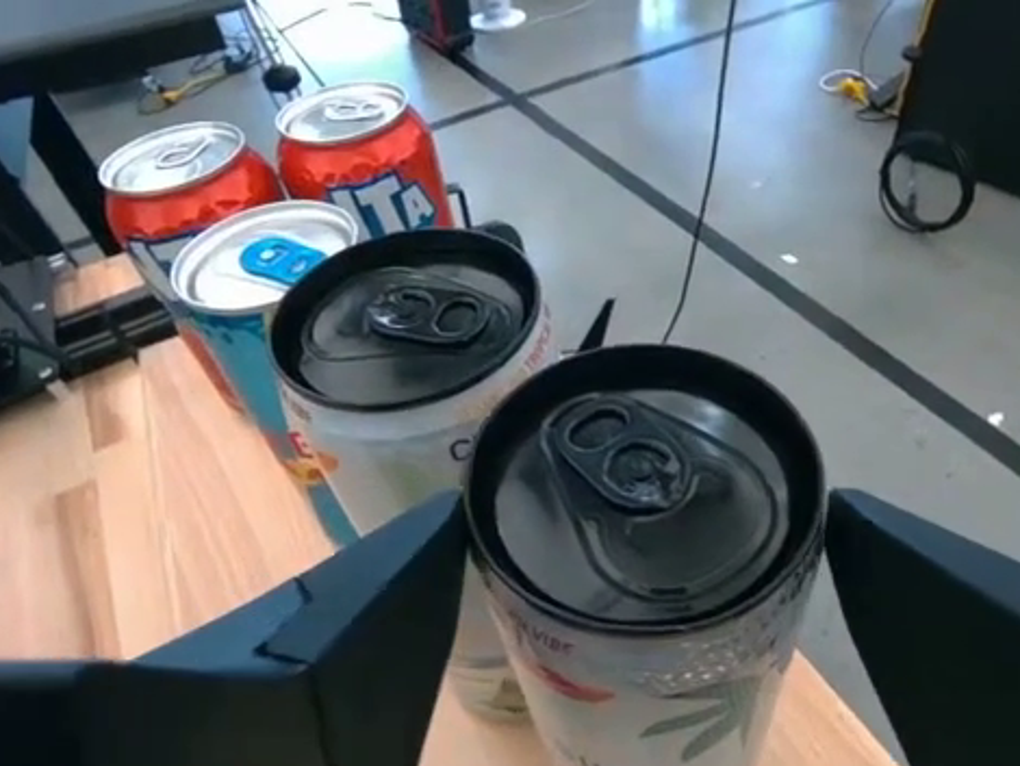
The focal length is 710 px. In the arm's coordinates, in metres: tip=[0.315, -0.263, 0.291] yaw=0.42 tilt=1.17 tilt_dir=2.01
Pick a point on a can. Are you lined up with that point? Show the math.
Can: at (645, 484)
Where the gripper would land, going straight down: (655, 514)
Gap right in the image ≈ -0.002 m
Gap up in the image ≈ 0.001 m
Image right, in the arm's axes = (cos(yaw), sin(yaw)) = (cos(0.42), sin(0.42)) = (0.913, 0.408)
Image up, in the arm's axes = (-sin(yaw), cos(yaw)) = (-0.408, 0.913)
Move = gap right × image right + gap up × image up = -0.002 × (0.913, 0.408) + 0.001 × (-0.408, 0.913) = (-0.002, 0.000) m
New position = tip + move = (0.315, -0.263) + (-0.002, 0.000) = (0.313, -0.263) m
Length of the move = √((-0.002)² + 0.000²) = 0.002 m
Lined up (within 0.02 m)? 0.002 < 0.02, so yes
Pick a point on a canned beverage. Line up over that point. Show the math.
Canned beverage: at (357, 152)
Where the gripper would land, going straight down: (655, 514)
Gap right in the image ≈ -0.104 m
Gap up in the image ≈ 0.200 m
Image right, in the arm's axes = (cos(yaw), sin(yaw)) = (cos(0.42), sin(0.42)) = (0.913, 0.408)
Image up, in the arm's axes = (-sin(yaw), cos(yaw)) = (-0.408, 0.913)
Move = gap right × image right + gap up × image up = -0.104 × (0.913, 0.408) + 0.200 × (-0.408, 0.913) = (-0.177, 0.140) m
New position = tip + move = (0.315, -0.263) + (-0.177, 0.140) = (0.138, -0.123) m
Length of the move = √((-0.177)² + 0.140²) = 0.226 m
Lined up before the move (within 0.02 m)? 0.226 ≥ 0.02, so no
